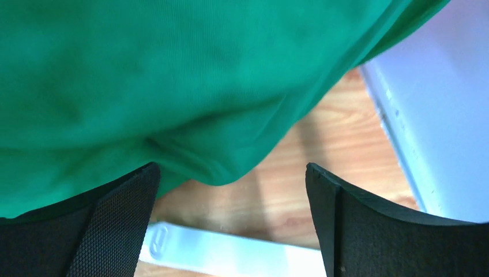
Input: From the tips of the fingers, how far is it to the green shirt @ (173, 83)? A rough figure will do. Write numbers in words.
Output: Seven centimetres
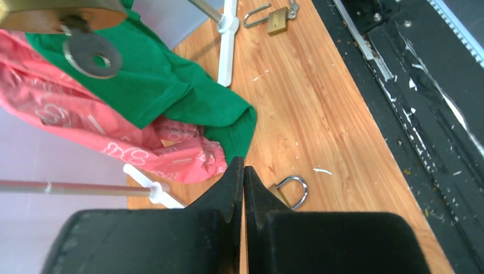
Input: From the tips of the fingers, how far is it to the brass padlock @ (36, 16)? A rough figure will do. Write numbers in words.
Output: Eleven centimetres
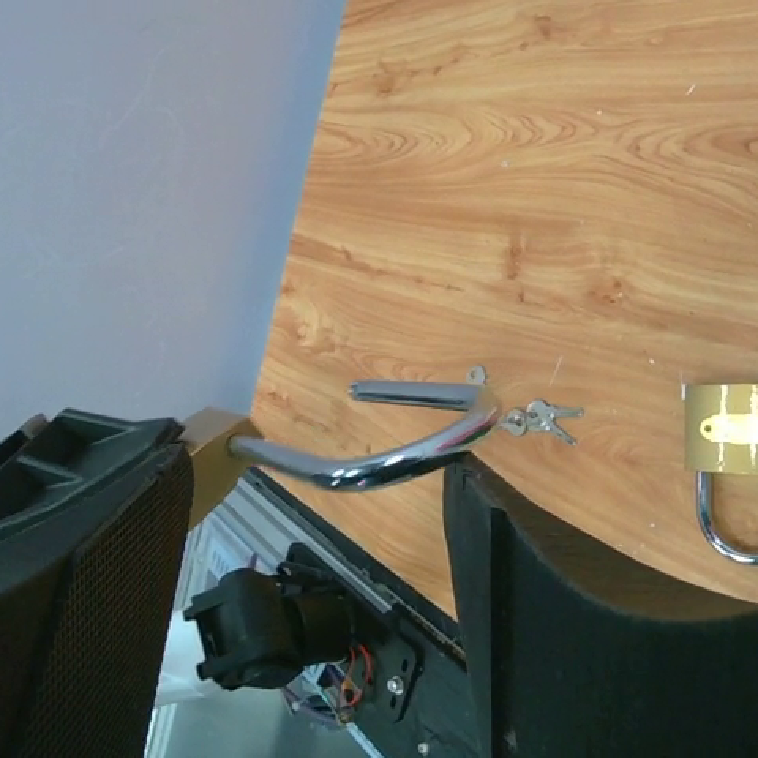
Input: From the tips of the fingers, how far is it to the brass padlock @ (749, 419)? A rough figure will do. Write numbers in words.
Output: Thirty-one centimetres
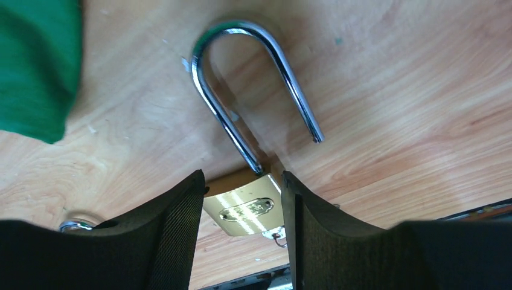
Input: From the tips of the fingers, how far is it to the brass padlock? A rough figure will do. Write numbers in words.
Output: Three centimetres
